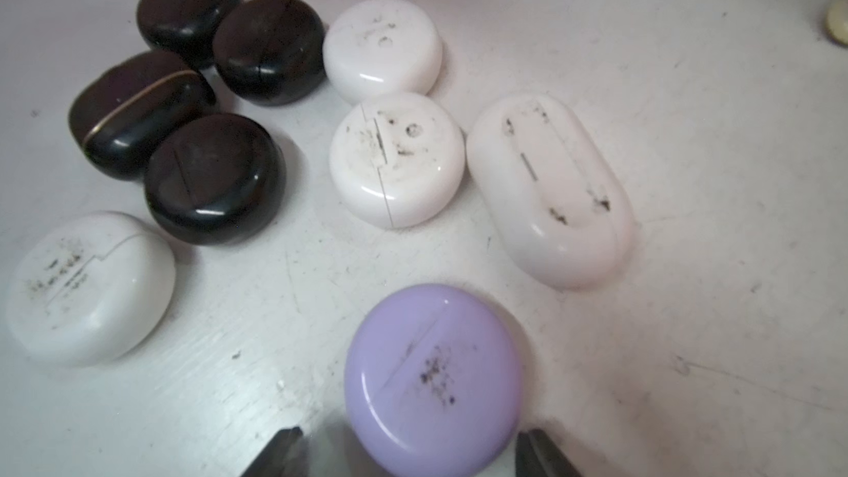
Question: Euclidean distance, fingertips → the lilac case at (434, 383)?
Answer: 22mm.

